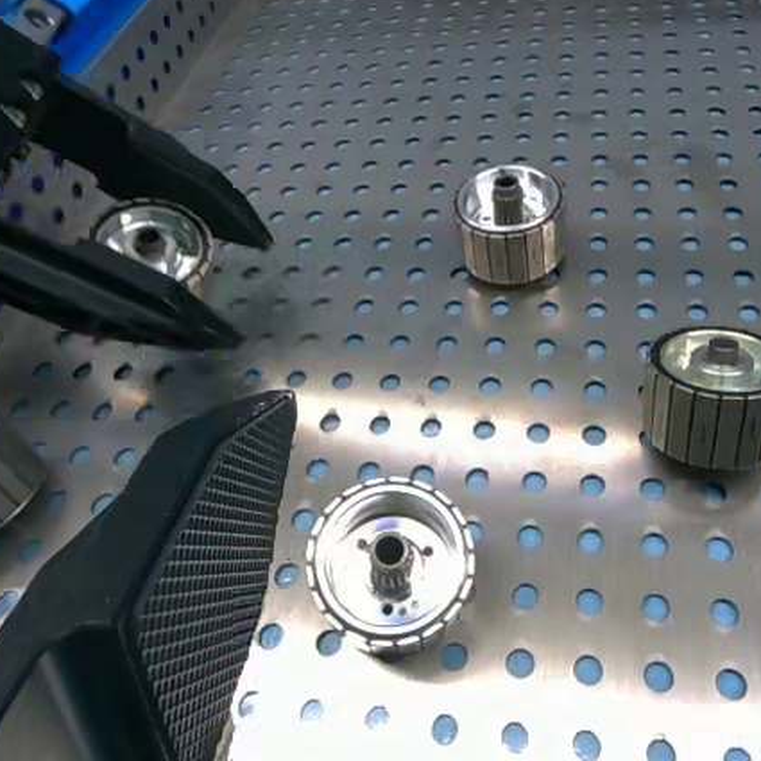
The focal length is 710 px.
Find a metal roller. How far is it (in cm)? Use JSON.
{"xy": [507, 206], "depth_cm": 24.5}
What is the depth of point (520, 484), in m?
0.207
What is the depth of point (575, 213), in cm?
28.3
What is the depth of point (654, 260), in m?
0.261
